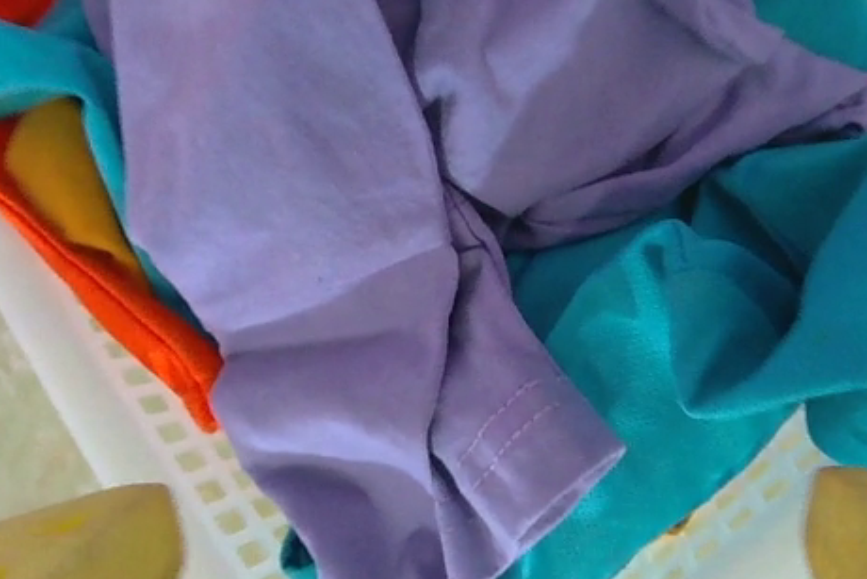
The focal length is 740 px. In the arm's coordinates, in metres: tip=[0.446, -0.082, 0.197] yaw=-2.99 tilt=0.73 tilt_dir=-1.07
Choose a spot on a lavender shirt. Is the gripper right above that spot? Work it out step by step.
Lavender shirt: pixel (304, 148)
Where the gripper would land: (576, 470)
Error right in the picture ≈ -0.058 m
Error up in the picture ≈ 0.072 m
Picture right, in the arm's axes = (cos(yaw), sin(yaw)) = (cos(-2.99), sin(-2.99)) = (-0.989, -0.151)
Picture up, in the arm's axes = (-sin(yaw), cos(yaw)) = (0.151, -0.989)
Move = error right × picture right + error up × picture up = -0.058 × (-0.989, -0.151) + 0.072 × (0.151, -0.989) = (0.068, -0.062) m
Goal = tip + move = (0.446, -0.082) + (0.068, -0.062) = (0.514, -0.144) m
Distance to move = √(0.068² + (-0.062)²) = 0.092 m
Lined up (within 0.02 m)? 0.092 ≥ 0.02, so no
